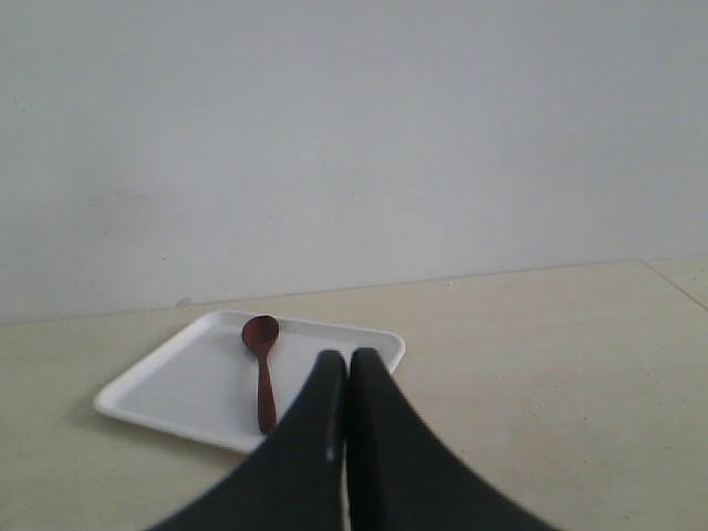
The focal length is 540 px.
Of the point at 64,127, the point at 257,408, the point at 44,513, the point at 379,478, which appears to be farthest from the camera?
the point at 64,127

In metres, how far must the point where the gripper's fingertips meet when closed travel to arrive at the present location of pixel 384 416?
0.03

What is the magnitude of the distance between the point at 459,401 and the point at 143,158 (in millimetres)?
446

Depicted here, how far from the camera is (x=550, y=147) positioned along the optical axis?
0.65m

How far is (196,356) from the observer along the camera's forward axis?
0.59 metres

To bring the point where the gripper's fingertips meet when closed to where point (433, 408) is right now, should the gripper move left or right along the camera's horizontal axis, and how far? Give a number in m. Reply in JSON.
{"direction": "right", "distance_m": 0.071}

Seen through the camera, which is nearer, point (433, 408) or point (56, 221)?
point (433, 408)

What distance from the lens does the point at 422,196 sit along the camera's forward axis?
26.19 inches

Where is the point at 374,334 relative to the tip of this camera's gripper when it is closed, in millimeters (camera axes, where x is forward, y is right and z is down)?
(463, 25, 67)

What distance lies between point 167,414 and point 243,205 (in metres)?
0.26

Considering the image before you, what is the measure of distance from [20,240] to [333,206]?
15.27 inches

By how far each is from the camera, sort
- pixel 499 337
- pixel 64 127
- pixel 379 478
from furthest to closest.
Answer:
1. pixel 64 127
2. pixel 499 337
3. pixel 379 478

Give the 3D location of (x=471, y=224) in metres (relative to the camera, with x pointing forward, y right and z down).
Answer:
(0.682, 0.150, -0.023)

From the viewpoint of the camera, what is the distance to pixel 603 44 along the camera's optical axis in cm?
60.1

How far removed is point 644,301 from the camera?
24.06 inches

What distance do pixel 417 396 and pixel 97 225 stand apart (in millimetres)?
442

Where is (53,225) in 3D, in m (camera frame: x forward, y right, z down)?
(0.672, -0.364, -0.021)

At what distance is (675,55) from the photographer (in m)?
0.61

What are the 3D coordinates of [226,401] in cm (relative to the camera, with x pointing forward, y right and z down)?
(51.0, -11.7, 14.7)

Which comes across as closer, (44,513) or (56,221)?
(44,513)

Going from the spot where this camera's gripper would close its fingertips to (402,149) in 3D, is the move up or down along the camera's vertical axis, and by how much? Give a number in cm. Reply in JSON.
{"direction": "up", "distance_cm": 14.1}

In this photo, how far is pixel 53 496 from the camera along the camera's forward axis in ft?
1.38

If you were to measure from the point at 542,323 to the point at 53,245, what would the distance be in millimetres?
586

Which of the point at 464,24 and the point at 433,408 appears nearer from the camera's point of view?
the point at 433,408

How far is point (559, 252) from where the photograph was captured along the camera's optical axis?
2.304 ft

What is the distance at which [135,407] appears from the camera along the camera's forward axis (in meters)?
0.51

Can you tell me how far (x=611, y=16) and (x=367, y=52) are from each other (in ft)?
0.86
